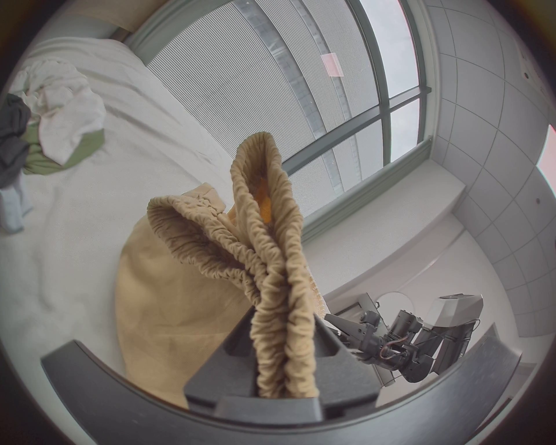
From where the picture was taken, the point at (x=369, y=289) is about 2.04 m away.
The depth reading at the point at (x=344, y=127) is 1.24 m.
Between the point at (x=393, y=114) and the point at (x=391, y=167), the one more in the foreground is the point at (x=393, y=114).
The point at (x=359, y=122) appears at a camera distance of 1.19 m.
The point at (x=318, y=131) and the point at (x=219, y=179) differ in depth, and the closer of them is the point at (x=219, y=179).
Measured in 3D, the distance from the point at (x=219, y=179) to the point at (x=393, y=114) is 2.01 m.
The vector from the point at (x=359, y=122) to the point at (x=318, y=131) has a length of 0.44 m.
